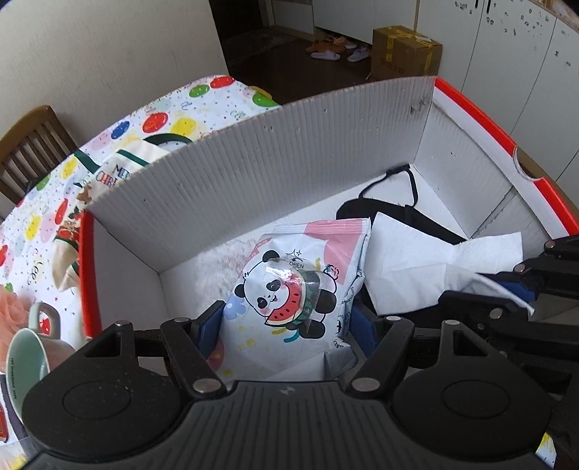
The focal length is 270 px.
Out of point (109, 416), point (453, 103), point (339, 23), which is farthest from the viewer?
point (339, 23)

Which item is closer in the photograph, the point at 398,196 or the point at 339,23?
the point at 398,196

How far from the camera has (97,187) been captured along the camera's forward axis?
0.244 meters

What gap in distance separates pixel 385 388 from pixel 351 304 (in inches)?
2.89

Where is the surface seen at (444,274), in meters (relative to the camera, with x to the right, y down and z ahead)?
(0.094, 0.020, 0.142)

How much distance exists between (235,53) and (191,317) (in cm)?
242.8

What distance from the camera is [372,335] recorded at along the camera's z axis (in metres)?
0.099

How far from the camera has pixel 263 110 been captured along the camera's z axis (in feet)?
1.019

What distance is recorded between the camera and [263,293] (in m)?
0.128

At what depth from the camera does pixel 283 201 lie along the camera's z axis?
0.214 metres

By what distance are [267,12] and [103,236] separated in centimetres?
291.9

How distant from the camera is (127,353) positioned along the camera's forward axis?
2.54 inches

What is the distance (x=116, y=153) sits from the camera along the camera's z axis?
0.833 ft

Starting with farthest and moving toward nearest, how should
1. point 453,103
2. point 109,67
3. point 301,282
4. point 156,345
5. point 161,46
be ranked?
point 161,46, point 109,67, point 453,103, point 301,282, point 156,345

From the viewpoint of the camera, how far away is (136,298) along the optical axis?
0.156m

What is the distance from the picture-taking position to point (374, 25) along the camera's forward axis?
133.0 centimetres

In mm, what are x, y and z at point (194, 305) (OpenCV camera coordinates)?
(-72, 51, 200)

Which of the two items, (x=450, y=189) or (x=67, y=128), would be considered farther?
(x=67, y=128)

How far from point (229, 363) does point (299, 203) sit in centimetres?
14.7

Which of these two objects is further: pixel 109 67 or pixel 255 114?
pixel 109 67

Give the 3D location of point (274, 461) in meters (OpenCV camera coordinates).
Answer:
(-0.002, 0.039, 0.036)

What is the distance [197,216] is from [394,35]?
157.7 cm

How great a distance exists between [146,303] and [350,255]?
14.0cm
